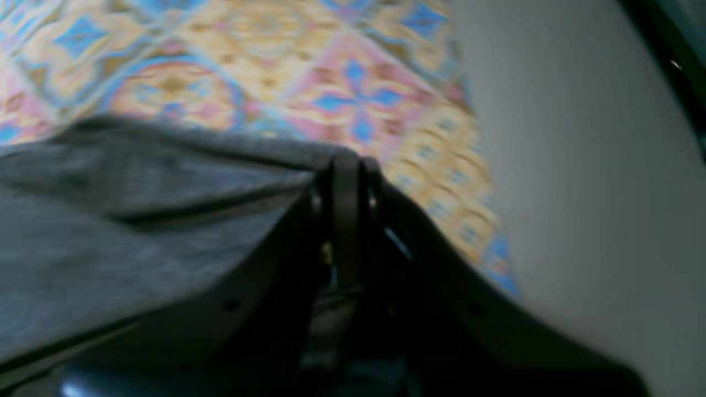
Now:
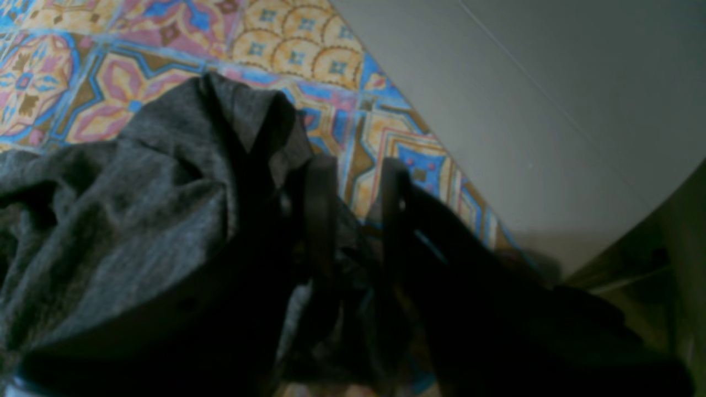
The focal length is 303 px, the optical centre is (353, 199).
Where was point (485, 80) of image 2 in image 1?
[602, 308]
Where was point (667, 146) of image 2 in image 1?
out of view
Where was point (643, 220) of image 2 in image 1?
out of view
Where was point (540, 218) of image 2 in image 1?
out of view
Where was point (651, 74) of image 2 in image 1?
out of view
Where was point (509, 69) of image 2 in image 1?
[627, 305]
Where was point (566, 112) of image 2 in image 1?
[662, 372]
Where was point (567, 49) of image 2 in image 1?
[684, 304]
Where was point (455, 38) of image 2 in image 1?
[588, 251]
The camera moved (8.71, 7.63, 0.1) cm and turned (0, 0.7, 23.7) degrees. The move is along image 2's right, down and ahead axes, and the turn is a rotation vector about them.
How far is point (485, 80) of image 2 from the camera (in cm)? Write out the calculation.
Same point in image 1: (602, 308)
Lens distortion: small
With the camera's turn undone = (602, 308) rotated by (0, -0.7, -23.7) degrees = (618, 199)
Disparity in x = 618 − 485 = 133 px
Pixels from centre = 618 − 353 = 265 px
Depth = (focal length × move right − pixels from centre × move ahead) ÷ disparity = (303 × 8.71 − 265 × 0.1) ÷ 133 = (2639.13 − 26.5) ÷ 133 = 2612.63 ÷ 133 = 19.6 cm
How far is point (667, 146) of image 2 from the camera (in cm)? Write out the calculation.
Same point in image 1: out of view, so can't triangulate
Depth by eye ≈ 18.2 cm
